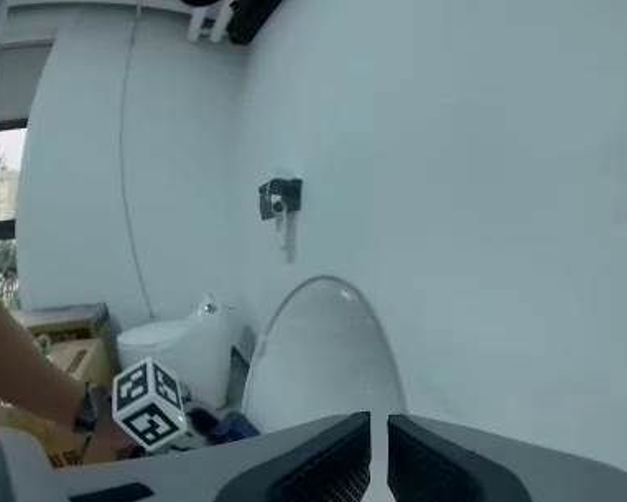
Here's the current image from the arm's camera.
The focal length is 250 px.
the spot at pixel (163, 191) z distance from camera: 64.8 in.
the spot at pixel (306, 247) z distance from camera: 34.1 in.
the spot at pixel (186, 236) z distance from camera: 67.4 in.
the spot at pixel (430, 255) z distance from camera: 17.3 in.
